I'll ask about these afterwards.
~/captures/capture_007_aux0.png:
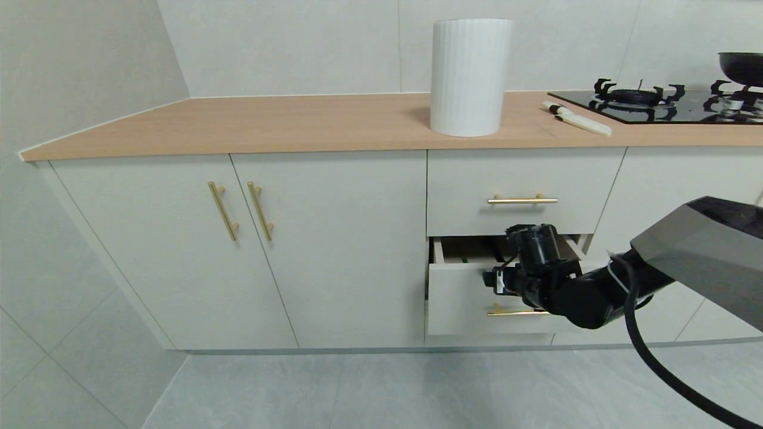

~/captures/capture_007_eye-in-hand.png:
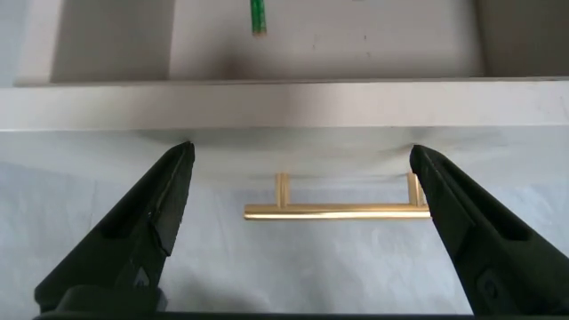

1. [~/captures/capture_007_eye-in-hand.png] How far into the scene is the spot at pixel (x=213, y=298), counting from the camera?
65.1 centimeters
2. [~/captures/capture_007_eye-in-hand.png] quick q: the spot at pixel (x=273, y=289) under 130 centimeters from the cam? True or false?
true
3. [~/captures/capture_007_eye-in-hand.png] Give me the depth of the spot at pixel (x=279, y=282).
64.8 centimeters
